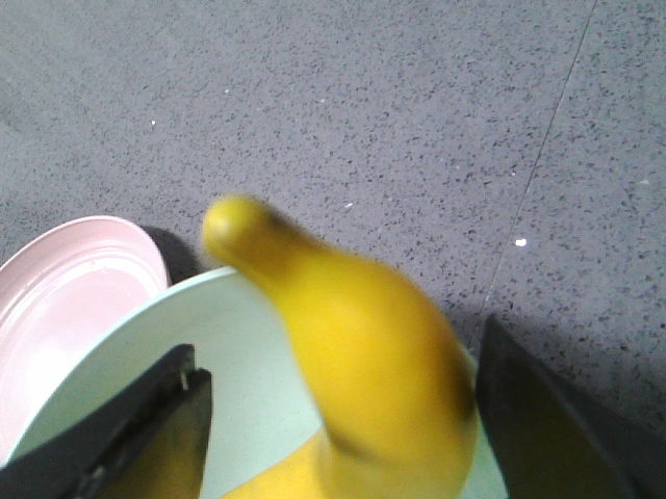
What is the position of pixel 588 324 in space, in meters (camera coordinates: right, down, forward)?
(0.108, 0.037, 0.216)

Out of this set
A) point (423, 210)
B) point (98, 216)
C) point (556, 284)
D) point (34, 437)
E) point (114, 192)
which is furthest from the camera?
point (114, 192)

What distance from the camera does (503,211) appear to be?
25.4 cm

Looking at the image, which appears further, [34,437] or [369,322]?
[34,437]

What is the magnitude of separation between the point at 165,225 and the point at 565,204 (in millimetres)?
247

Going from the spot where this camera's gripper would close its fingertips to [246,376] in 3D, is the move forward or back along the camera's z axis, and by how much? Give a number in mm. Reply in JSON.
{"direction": "forward", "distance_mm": 107}

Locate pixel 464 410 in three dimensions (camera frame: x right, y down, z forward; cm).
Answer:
(2.9, 3.8, 11.2)

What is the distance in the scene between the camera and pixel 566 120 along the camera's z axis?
26.4 cm

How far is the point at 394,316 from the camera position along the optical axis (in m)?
0.10

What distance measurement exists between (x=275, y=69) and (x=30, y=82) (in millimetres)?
319

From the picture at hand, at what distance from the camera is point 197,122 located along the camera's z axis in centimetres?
39.1

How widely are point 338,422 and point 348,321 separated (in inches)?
0.88

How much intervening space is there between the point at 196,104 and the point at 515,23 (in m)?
0.24

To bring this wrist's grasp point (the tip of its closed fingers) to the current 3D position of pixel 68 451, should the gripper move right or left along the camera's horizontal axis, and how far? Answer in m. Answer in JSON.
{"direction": "left", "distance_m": 0.040}

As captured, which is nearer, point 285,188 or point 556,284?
point 556,284

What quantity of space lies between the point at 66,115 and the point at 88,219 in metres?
0.18

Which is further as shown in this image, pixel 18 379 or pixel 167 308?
pixel 18 379

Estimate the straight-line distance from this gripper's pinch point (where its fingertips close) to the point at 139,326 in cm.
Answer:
11.1

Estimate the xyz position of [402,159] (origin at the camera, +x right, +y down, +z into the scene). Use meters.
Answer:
(0.042, -0.045, 0.295)

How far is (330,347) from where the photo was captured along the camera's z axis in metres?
0.10

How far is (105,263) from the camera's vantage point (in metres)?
0.35

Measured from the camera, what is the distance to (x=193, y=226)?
33.8cm

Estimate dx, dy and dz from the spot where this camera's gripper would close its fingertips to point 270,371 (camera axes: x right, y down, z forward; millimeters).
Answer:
(-29, 27, 107)

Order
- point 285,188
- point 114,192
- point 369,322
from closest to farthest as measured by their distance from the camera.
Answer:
point 369,322
point 285,188
point 114,192

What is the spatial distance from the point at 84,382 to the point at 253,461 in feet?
0.27

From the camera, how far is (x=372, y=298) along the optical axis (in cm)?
10.5

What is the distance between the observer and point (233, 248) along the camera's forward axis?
10.6 centimetres
